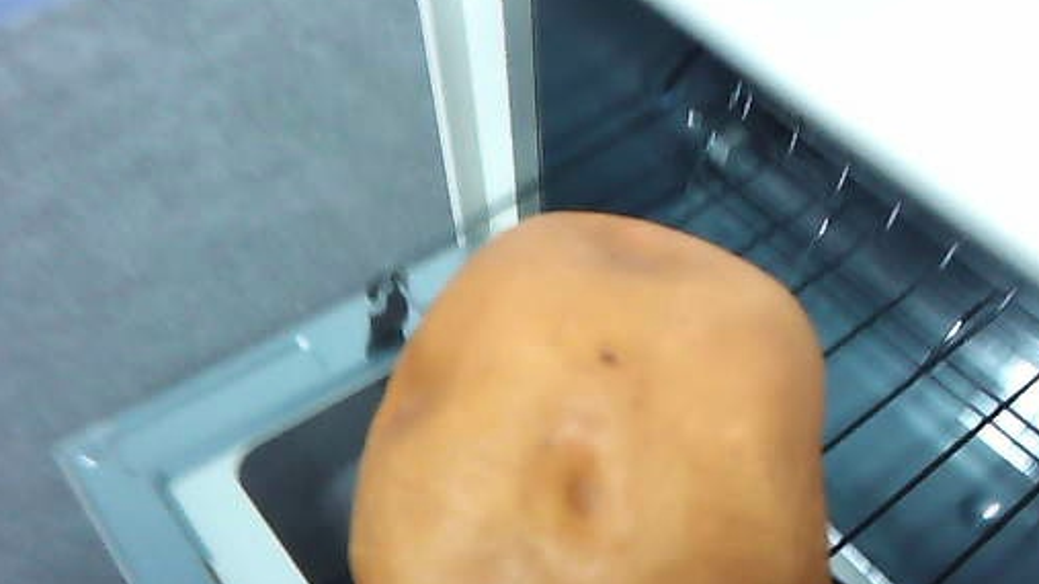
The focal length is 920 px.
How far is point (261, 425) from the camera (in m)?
0.305
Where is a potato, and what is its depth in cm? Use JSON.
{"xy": [589, 564], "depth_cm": 8.7}
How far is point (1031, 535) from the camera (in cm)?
29.9
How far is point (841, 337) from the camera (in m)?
0.335
